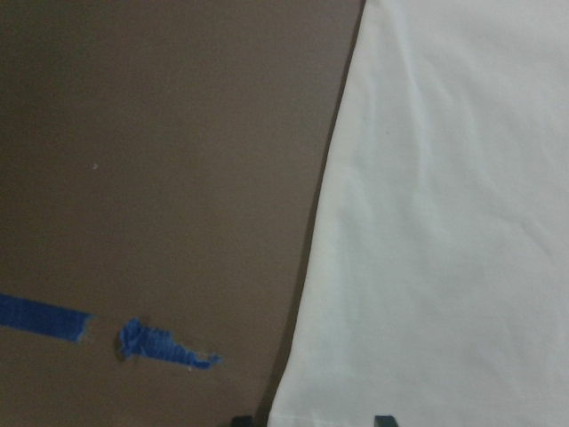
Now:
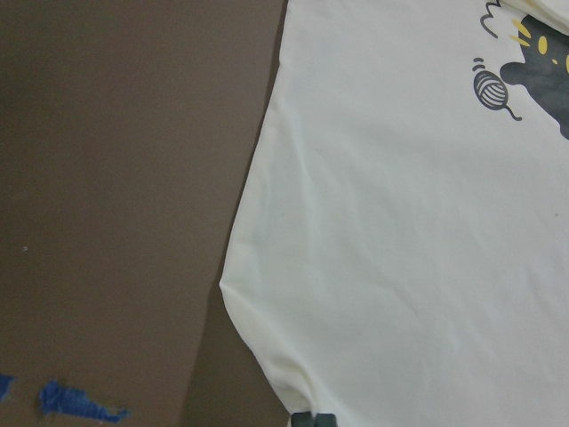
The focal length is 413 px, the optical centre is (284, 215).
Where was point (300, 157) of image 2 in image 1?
[408, 61]
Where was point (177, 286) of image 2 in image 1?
[269, 214]
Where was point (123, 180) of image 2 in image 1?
[201, 87]
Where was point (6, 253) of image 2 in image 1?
[74, 171]
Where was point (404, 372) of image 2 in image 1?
[535, 322]
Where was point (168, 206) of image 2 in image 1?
[255, 120]
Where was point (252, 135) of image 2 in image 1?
[350, 35]
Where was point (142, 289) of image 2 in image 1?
[229, 217]
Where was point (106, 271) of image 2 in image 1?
[187, 195]
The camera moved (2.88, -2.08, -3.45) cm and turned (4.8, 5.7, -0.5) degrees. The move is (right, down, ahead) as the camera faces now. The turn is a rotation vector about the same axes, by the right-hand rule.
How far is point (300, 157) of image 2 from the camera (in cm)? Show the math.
Same point in image 1: (408, 61)
Lens distortion: small
Corrected for the turn = (408, 61) rotated by (-4.8, -5.7, 0.5) degrees = (363, 103)
Disparity in x = 363 - 300 = 63 px
Pixels from centre = 363 - 284 = 79 px
Depth = (focal length · move right - pixels from centre · move ahead) / disparity = (413 · 2.88 - 79 · (-3.45)) / 63 = (1189.44 - (-272.55)) / 63 = 1461.99 / 63 = 23.2 cm
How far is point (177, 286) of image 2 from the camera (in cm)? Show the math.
Same point in image 1: (269, 214)
Lens distortion: small
Corrected for the turn = (269, 214) rotated by (-4.8, -5.7, 0.5) degrees = (227, 249)
Disparity in x = 227 - 177 = 50 px
Pixels from centre = 227 - 284 = -57 px
Depth = (focal length · move right - pixels from centre · move ahead) / disparity = (413 · 2.88 - (-57) · (-3.45)) / 50 = (1189.44 - 196.65) / 50 = 992.79 / 50 = 19.9 cm
